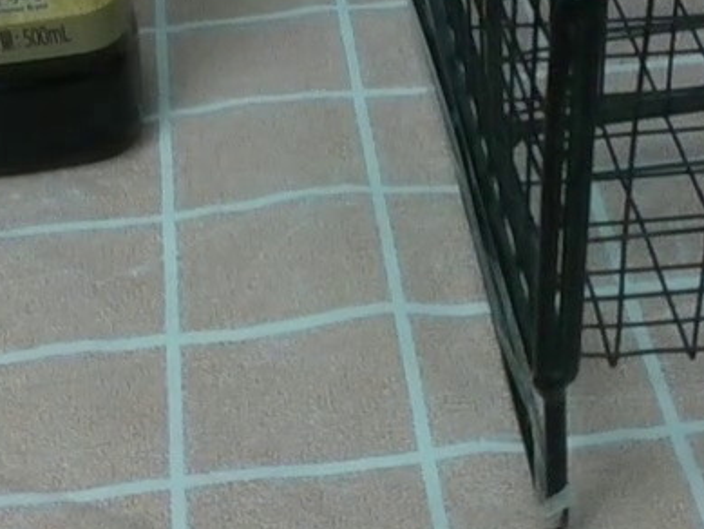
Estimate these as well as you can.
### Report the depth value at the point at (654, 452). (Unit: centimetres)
30.0

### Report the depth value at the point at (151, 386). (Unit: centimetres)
31.9

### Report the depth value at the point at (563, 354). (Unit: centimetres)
26.4

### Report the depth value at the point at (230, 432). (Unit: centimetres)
30.9

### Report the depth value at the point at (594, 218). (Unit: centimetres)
34.7

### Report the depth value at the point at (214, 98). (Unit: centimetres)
39.6

